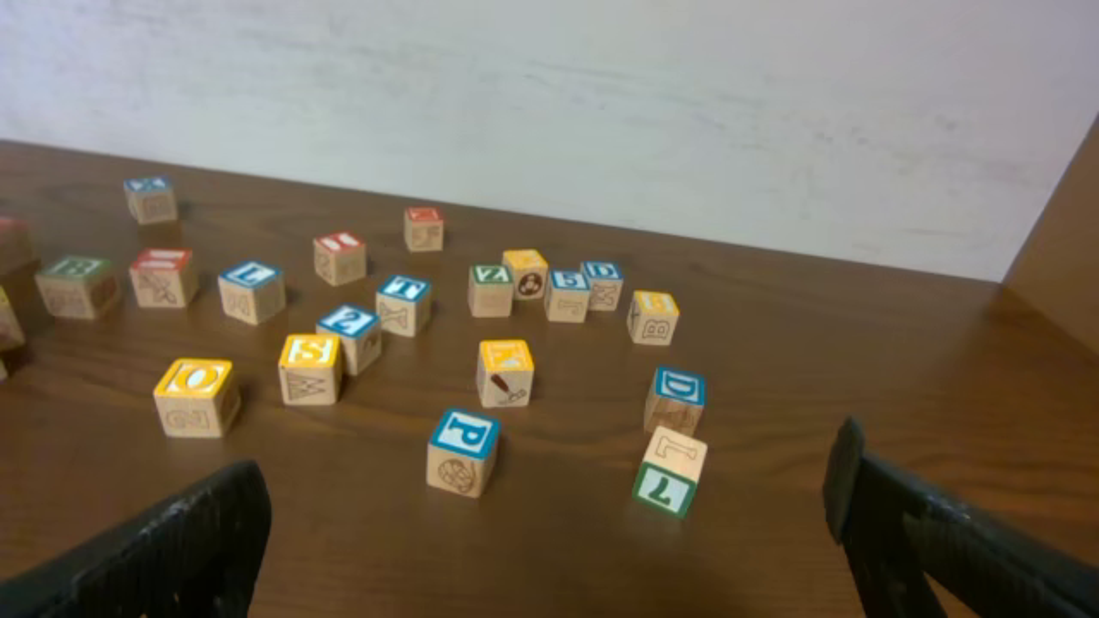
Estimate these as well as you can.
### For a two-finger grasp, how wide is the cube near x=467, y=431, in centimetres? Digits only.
3.3

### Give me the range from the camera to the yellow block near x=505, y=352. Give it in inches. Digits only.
13.6

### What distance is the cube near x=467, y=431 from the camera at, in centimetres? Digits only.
28.7

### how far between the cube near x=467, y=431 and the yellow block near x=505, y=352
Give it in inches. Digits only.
2.7

